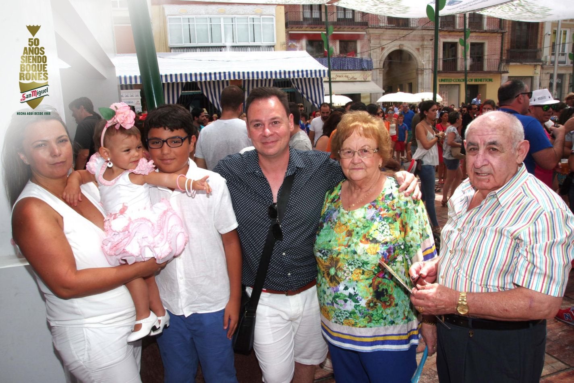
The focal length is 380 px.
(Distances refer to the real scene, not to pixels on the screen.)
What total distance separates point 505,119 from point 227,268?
1612 millimetres

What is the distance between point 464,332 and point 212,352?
133 cm

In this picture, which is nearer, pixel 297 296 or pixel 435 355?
pixel 297 296

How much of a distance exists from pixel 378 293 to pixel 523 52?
38423 millimetres

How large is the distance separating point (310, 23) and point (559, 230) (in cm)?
2961

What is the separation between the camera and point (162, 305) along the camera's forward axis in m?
2.15

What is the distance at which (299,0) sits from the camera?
19.8ft

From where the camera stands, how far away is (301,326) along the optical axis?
2363 millimetres

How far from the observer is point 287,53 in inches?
573

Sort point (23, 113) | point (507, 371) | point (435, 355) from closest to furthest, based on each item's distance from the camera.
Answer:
point (507, 371), point (23, 113), point (435, 355)

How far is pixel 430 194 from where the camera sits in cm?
590

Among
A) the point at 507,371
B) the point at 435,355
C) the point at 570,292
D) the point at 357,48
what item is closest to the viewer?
the point at 507,371

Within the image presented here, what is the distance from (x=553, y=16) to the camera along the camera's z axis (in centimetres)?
737

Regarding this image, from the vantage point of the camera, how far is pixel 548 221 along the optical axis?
1.54m

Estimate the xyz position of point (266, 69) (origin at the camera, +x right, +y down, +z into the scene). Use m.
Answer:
(-0.66, -3.84, 12.05)

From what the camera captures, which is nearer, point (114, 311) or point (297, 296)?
point (114, 311)

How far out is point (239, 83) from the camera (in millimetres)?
20984

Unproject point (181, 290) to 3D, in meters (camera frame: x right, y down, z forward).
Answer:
(-0.59, 0.55, 2.12)

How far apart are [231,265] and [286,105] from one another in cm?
100

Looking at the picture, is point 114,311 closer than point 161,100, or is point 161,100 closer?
point 114,311

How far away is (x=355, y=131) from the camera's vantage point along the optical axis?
7.04ft

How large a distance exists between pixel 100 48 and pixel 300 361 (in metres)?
4.84

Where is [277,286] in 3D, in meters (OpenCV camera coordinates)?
(-0.06, 0.55, 2.23)
